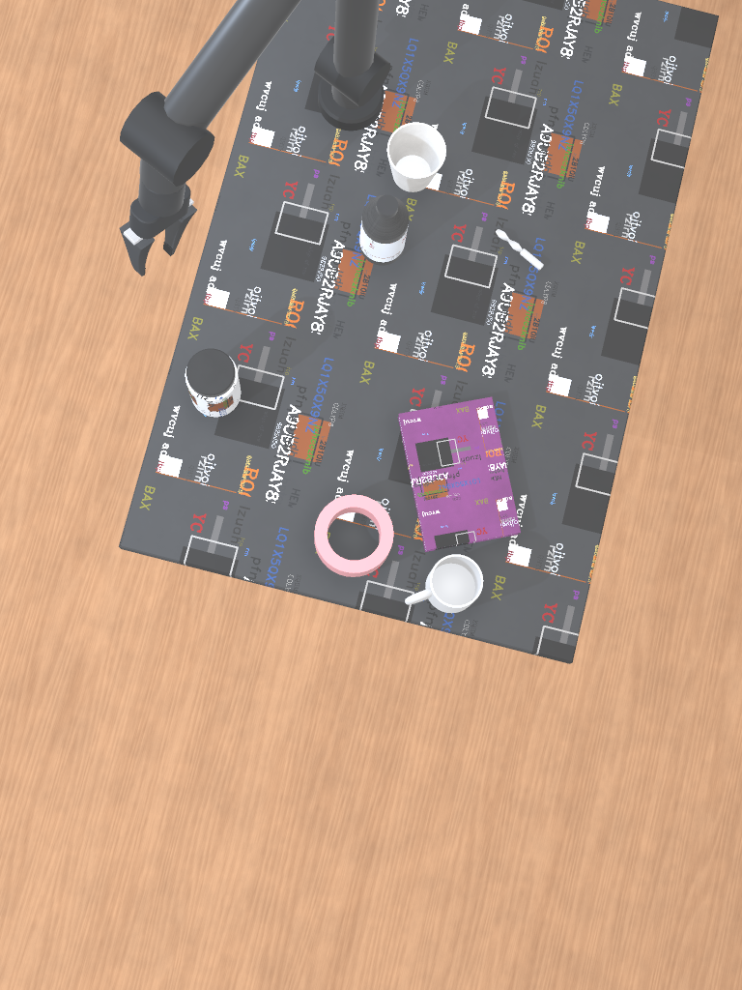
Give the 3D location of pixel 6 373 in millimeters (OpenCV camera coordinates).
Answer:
(-732, -243, 3014)

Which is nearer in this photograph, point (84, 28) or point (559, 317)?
point (559, 317)

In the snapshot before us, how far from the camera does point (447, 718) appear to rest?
9.622 feet

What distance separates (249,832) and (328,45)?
1496mm

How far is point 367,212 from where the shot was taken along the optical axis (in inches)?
83.42

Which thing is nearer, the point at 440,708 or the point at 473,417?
the point at 473,417

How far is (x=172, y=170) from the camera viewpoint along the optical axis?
1736 mm

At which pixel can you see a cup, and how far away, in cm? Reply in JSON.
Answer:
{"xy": [415, 156], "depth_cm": 226.2}

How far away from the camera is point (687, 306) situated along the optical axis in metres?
3.098

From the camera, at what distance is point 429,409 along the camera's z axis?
7.152 ft

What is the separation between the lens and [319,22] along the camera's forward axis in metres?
2.297

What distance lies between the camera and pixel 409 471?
7.157 feet

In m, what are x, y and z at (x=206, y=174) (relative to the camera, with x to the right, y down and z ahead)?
(-0.340, -0.662, 3.103)

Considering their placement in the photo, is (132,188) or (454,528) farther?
(132,188)

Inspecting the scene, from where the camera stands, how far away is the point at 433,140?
7.230ft

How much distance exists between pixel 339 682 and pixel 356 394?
2.948ft

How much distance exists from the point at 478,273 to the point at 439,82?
1.006 feet

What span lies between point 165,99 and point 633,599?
1604 millimetres
